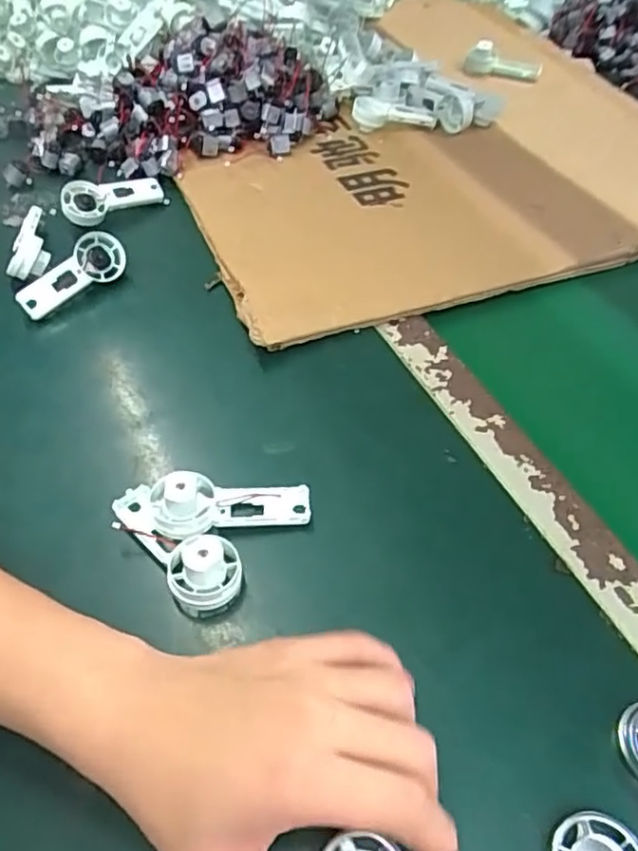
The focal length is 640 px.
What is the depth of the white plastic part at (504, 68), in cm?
78.0
